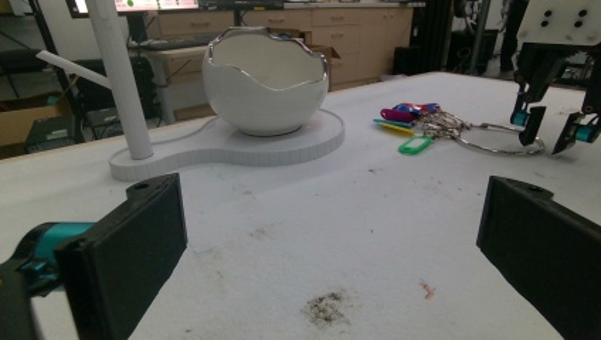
the bowl how wide
A. 0.212 m
B. 0.072 m
C. 0.042 m
D. 0.124 m
-> D
